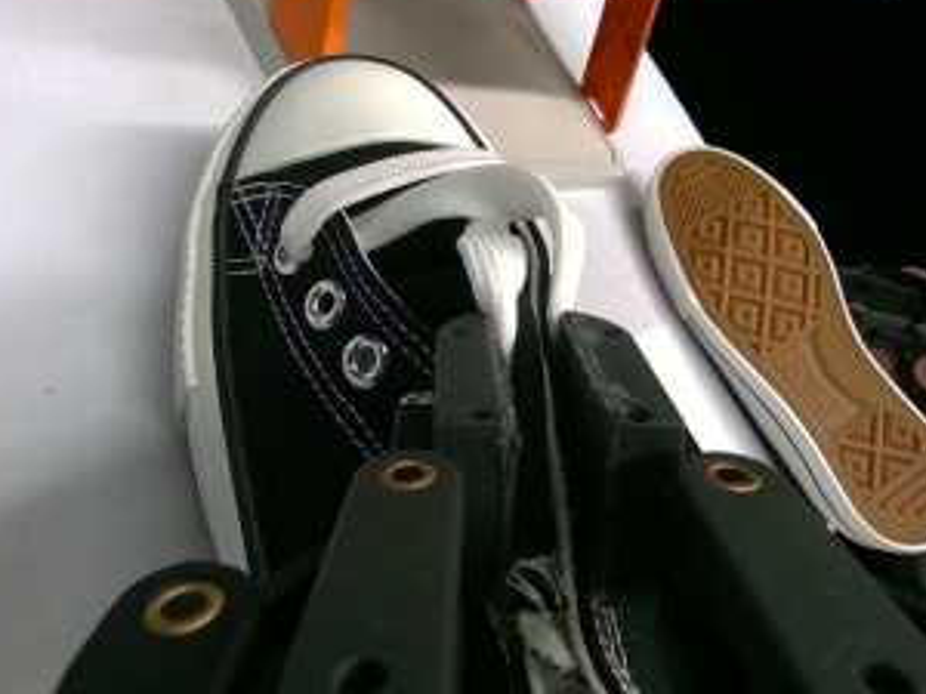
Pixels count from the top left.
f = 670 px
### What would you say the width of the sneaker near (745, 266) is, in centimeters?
7.4 cm

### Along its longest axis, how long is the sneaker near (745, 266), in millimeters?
245 mm

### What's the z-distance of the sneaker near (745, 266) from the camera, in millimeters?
371 mm

